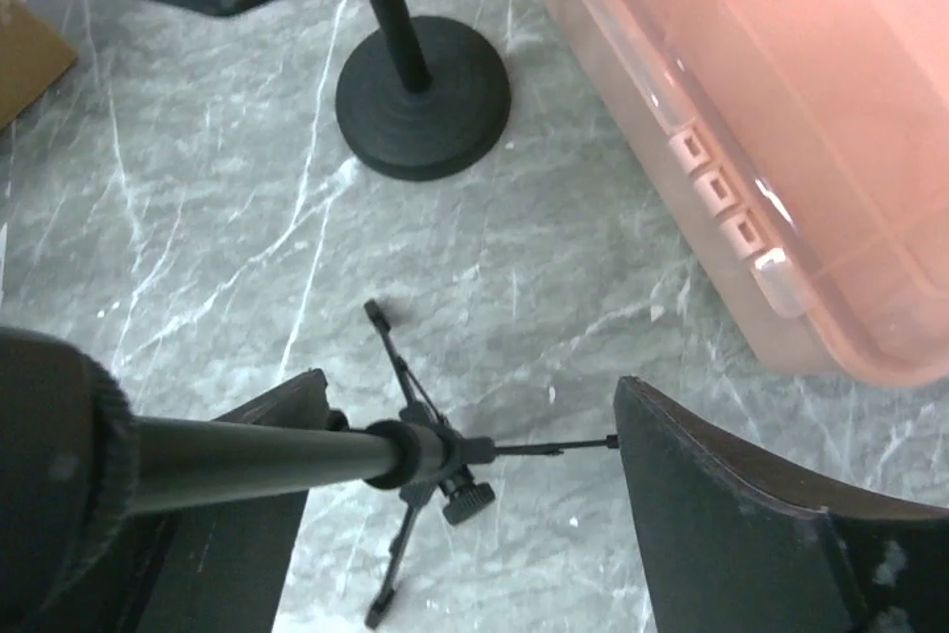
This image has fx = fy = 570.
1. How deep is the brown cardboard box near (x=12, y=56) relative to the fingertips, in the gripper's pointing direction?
0.270 m.
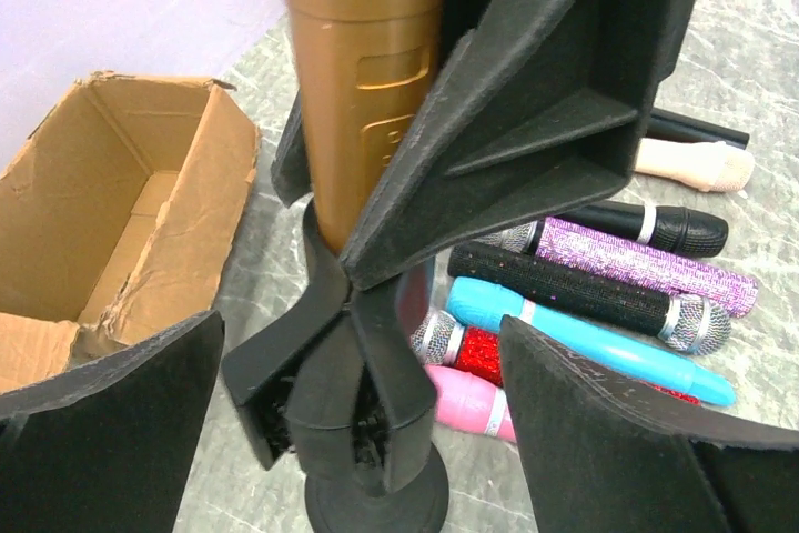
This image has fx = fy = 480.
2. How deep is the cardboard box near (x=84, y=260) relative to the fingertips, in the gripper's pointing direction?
0.217 m.
